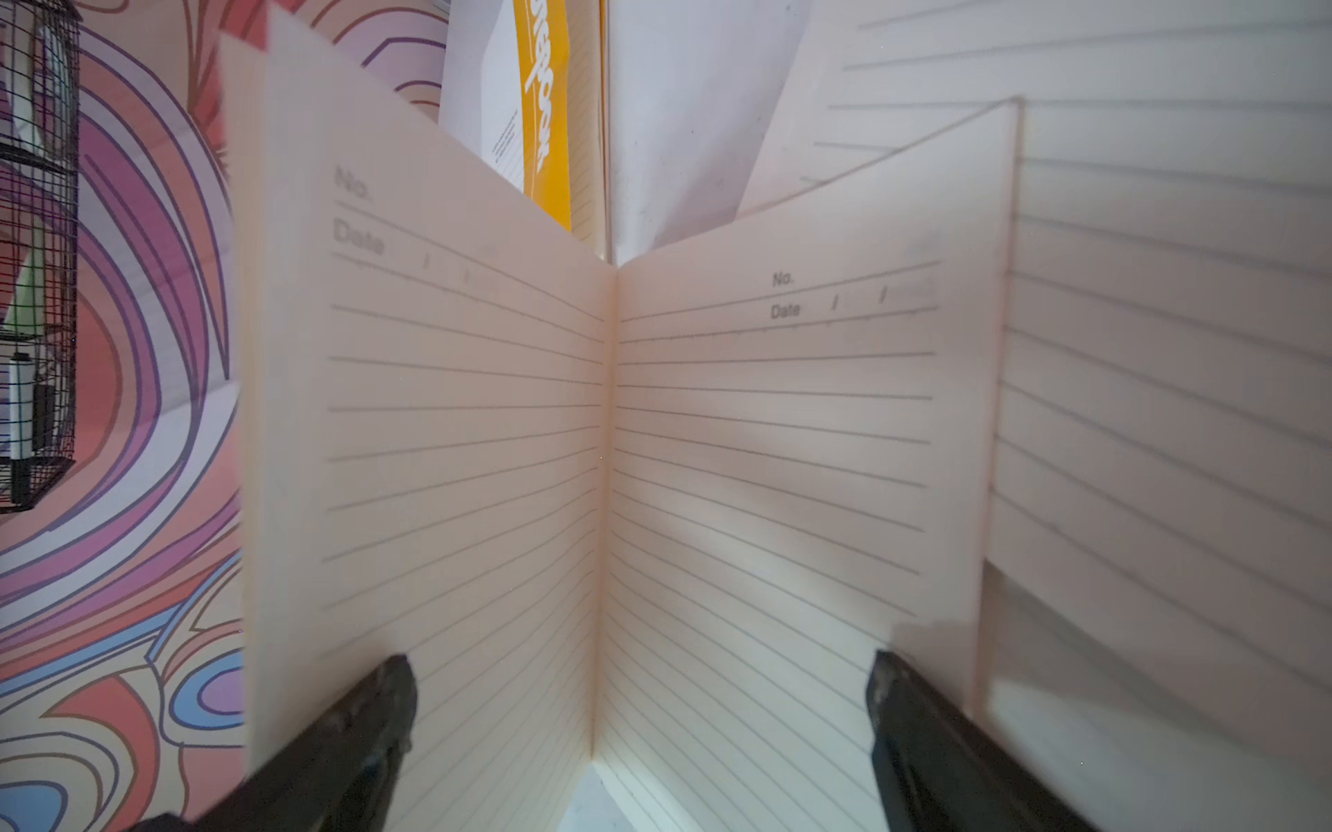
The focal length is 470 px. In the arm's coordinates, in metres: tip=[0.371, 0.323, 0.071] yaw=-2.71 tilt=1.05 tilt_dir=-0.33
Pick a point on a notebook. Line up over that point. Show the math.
Notebook: at (626, 489)
Where the gripper would land: (792, 641)
Gap right in the image ≈ -0.071 m
Gap up in the image ≈ 0.038 m
Image right, in the arm's axes = (cos(yaw), sin(yaw)) = (cos(-2.71), sin(-2.71)) = (-0.908, -0.418)
Image up, in the arm's axes = (-sin(yaw), cos(yaw)) = (0.418, -0.908)
Move = gap right * image right + gap up * image up = -0.071 * (-0.908, -0.418) + 0.038 * (0.418, -0.908) = (0.080, -0.005) m
Goal = tip + move = (0.371, 0.323) + (0.080, -0.005) = (0.451, 0.318) m
Length of the move = sqrt(0.080^2 + (-0.005)^2) = 0.080 m
Already lined up (within 0.02 m)? 0.080 >= 0.02, so no
